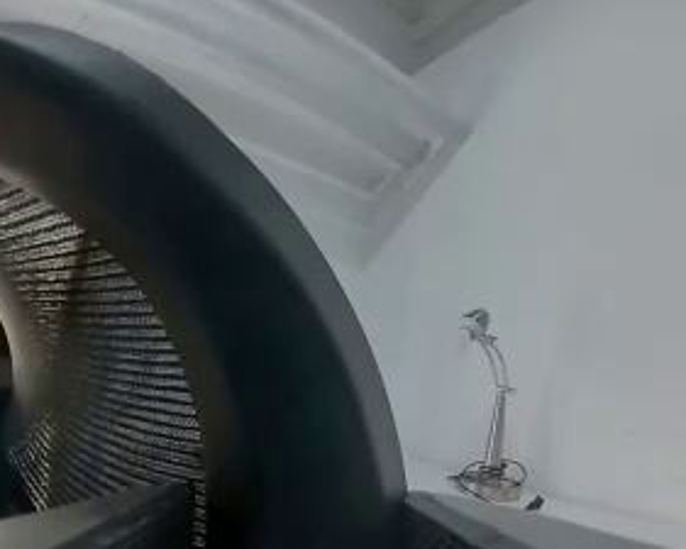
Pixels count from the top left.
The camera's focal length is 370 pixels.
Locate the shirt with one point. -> shirt not visible
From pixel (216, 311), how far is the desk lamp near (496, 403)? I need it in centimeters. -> 86 centimeters
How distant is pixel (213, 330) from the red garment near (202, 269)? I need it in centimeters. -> red garment not visible
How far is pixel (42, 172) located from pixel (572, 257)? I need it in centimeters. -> 104 centimeters
